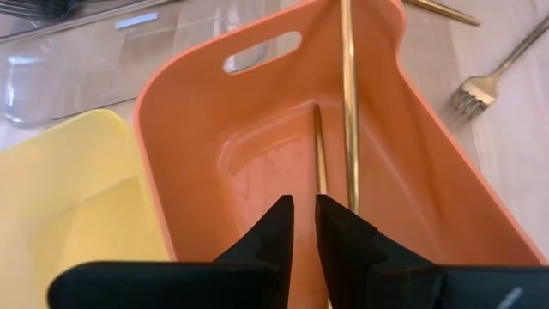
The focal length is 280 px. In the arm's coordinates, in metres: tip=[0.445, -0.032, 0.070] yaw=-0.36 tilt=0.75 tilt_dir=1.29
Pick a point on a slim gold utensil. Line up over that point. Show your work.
Slim gold utensil: at (475, 95)
Where the gripper would land: (302, 232)
Offset right in the image: about 0.126 m
Offset up in the image: about 0.090 m
Image right, in the arm's axes = (cos(yaw), sin(yaw)) = (cos(-0.36), sin(-0.36)) = (0.936, -0.352)
Image up, in the arm's axes = (-sin(yaw), cos(yaw)) = (0.352, 0.936)
Move = offset right * image right + offset up * image up = 0.126 * (0.936, -0.352) + 0.090 * (0.352, 0.936) = (0.150, 0.040) m
Goal = tip + move = (0.445, -0.032) + (0.150, 0.040) = (0.595, 0.008) m
Distance to move = sqrt(0.150^2 + 0.040^2) = 0.155 m
Lined up to begin with (within 0.02 m)? 0.155 >= 0.02, so no
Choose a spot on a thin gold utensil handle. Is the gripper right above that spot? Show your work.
Thin gold utensil handle: at (349, 91)
Where the gripper would land: (302, 232)
Offset right in the image: about 0.025 m
Offset up in the image: about 0.055 m
Image right, in the arm's axes = (cos(yaw), sin(yaw)) = (cos(-0.36), sin(-0.36)) = (0.936, -0.352)
Image up, in the arm's axes = (-sin(yaw), cos(yaw)) = (0.352, 0.936)
Move = offset right * image right + offset up * image up = 0.025 * (0.936, -0.352) + 0.055 * (0.352, 0.936) = (0.043, 0.043) m
Goal = tip + move = (0.445, -0.032) + (0.043, 0.043) = (0.488, 0.011) m
Distance to move = sqrt(0.043^2 + 0.043^2) = 0.061 m
Lined up (within 0.02 m)? 0.061 >= 0.02, so no
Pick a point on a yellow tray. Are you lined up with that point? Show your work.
Yellow tray: at (79, 215)
Where the gripper would land: (302, 232)
Offset right in the image: about -0.158 m
Offset up in the image: about 0.014 m
Image right, in the arm's axes = (cos(yaw), sin(yaw)) = (cos(-0.36), sin(-0.36)) = (0.936, -0.352)
Image up, in the arm's axes = (-sin(yaw), cos(yaw)) = (0.352, 0.936)
Move = offset right * image right + offset up * image up = -0.158 * (0.936, -0.352) + 0.014 * (0.352, 0.936) = (-0.143, 0.069) m
Goal = tip + move = (0.445, -0.032) + (-0.143, 0.069) = (0.302, 0.037) m
Distance to move = sqrt((-0.143)^2 + 0.069^2) = 0.159 m
Lined up (within 0.02 m)? 0.159 >= 0.02, so no
